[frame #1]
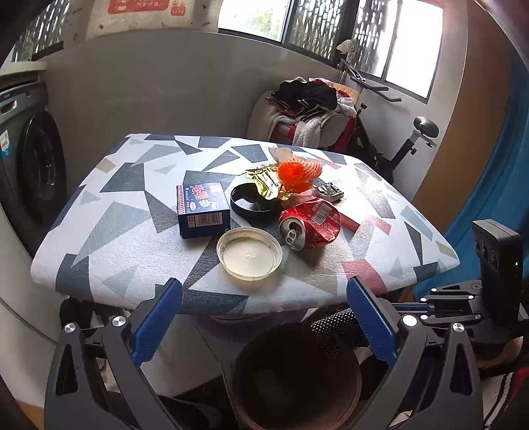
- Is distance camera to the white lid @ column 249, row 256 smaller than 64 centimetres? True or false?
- true
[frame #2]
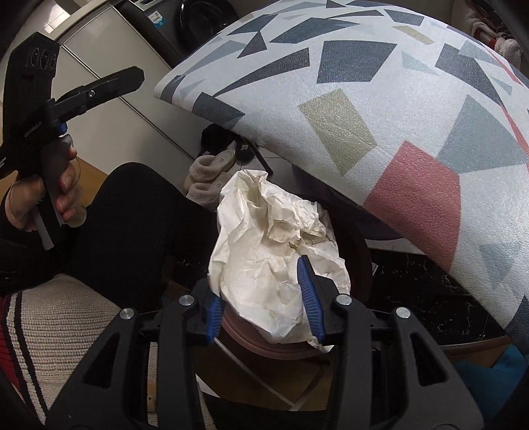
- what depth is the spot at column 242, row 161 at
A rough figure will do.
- 84 centimetres
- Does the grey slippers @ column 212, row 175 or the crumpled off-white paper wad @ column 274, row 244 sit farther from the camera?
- the grey slippers
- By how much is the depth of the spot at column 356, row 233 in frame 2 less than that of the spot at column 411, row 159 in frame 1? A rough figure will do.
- 96 centimetres
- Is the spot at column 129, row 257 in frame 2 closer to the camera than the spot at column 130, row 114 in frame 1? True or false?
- true
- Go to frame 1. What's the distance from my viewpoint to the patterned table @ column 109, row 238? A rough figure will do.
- 25 centimetres
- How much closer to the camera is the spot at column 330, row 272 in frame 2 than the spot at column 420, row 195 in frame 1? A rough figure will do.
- 75 centimetres
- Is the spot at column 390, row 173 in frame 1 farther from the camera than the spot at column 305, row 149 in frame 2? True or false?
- true
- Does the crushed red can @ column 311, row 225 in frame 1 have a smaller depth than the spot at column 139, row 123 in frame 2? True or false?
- true
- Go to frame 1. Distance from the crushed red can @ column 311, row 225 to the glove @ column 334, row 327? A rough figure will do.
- 15 centimetres
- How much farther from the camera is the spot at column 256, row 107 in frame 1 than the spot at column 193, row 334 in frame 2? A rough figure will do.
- 119 centimetres
